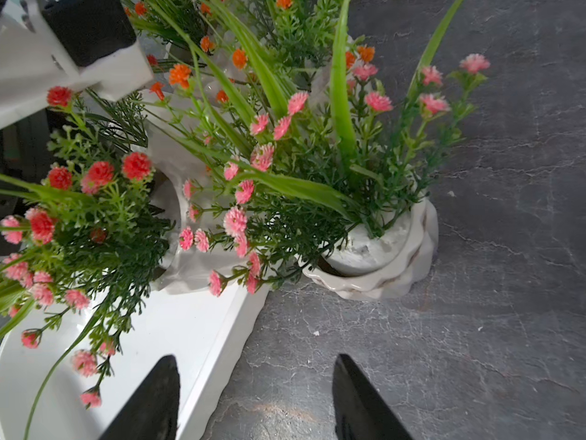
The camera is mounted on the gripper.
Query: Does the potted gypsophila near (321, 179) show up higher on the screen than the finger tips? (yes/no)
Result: Yes.
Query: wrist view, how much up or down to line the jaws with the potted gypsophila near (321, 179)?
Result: 3.5 cm up.
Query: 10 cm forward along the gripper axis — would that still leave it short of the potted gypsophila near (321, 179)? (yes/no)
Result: No.
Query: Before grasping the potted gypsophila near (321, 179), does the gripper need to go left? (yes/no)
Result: No.
